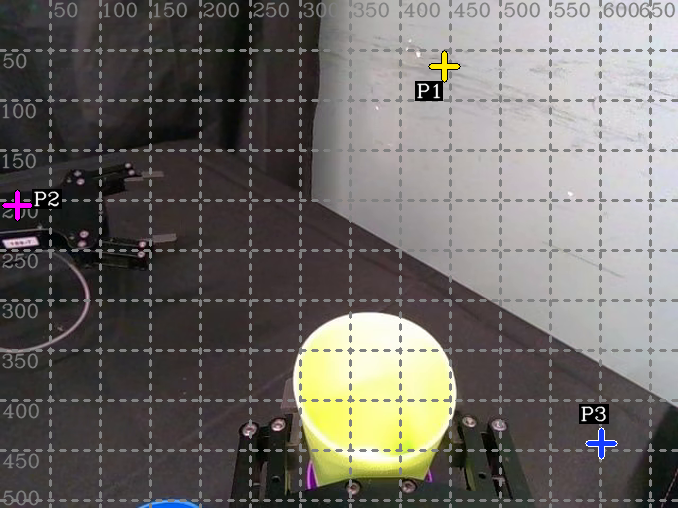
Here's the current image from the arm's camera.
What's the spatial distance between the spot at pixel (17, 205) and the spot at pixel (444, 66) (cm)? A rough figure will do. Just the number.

62

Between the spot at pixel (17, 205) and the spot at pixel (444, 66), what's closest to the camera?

spot at pixel (17, 205)

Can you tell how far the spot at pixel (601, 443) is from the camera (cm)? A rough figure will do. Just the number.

32

